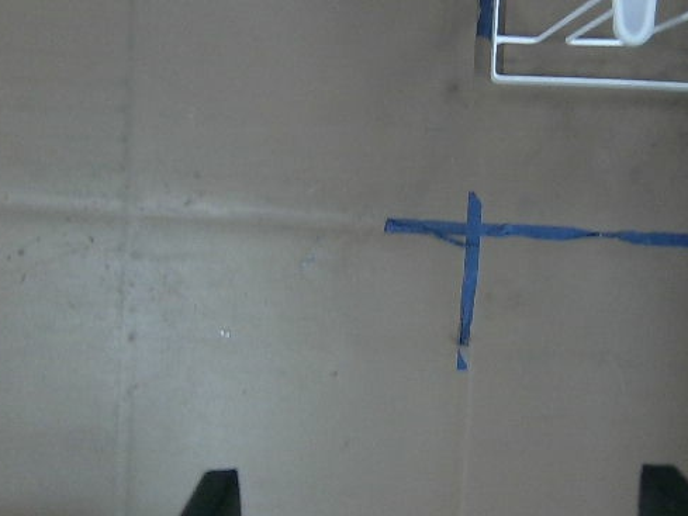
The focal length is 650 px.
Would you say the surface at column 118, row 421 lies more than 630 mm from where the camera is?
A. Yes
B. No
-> B
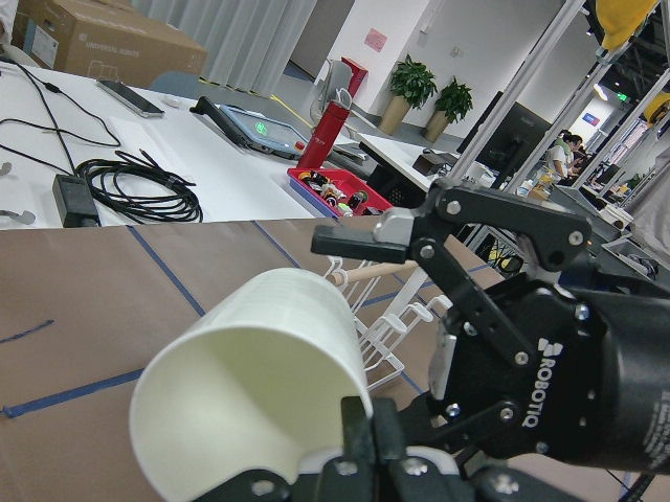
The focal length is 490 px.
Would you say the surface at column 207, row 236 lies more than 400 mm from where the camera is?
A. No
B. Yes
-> B
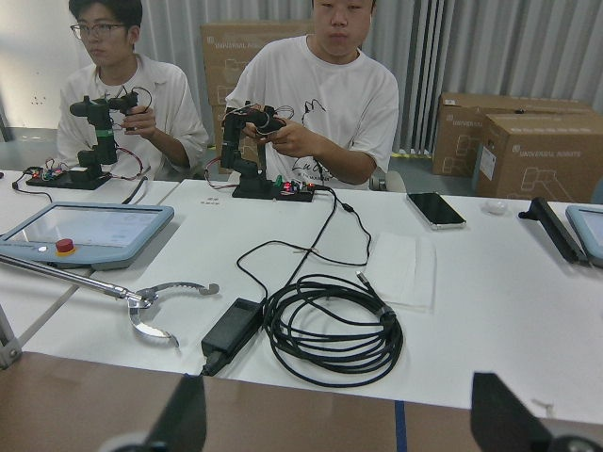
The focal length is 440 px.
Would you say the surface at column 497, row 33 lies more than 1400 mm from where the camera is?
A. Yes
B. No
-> A
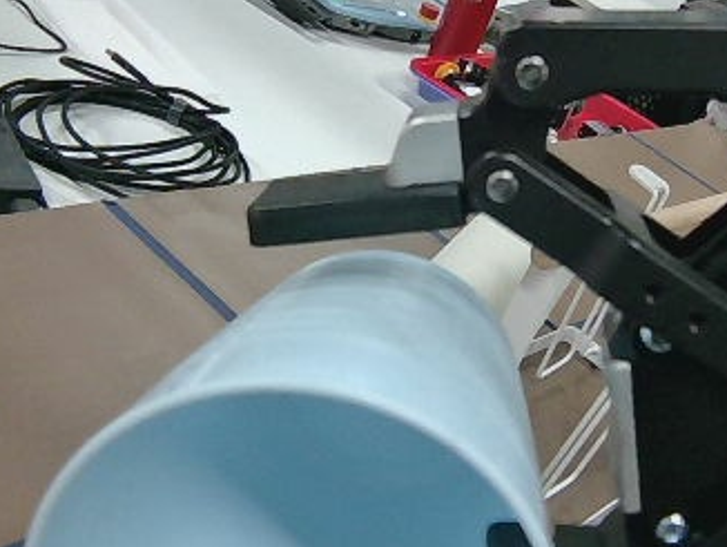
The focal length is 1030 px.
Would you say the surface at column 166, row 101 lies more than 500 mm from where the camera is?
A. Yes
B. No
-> A
